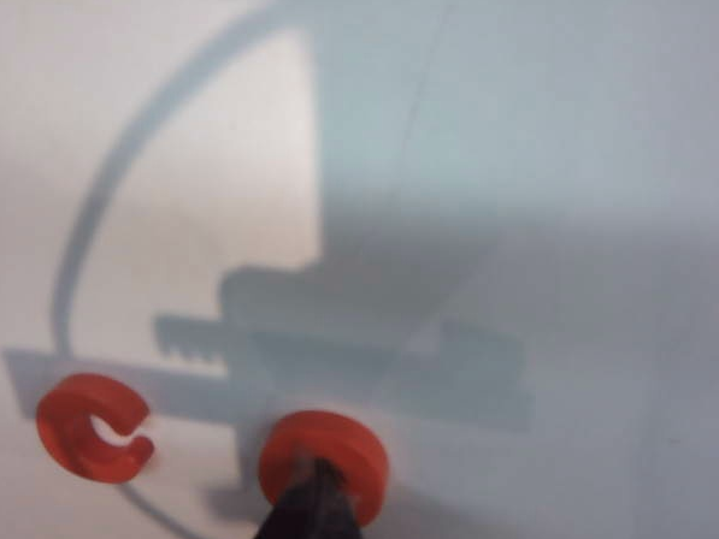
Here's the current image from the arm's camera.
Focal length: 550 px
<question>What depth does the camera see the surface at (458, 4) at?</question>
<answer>Depth: 6.3 centimetres.</answer>
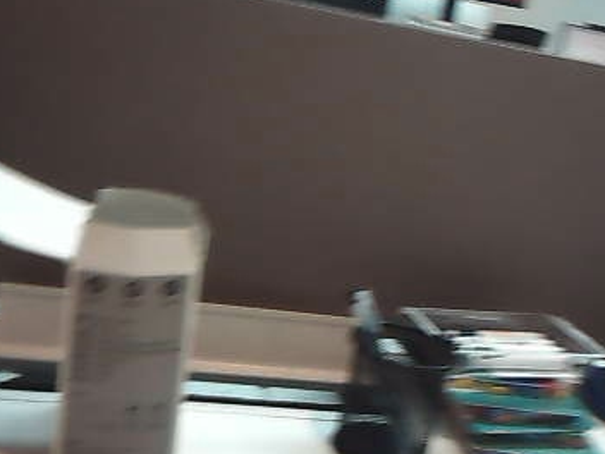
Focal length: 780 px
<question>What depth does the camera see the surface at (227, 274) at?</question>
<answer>Depth: 78.6 centimetres.</answer>
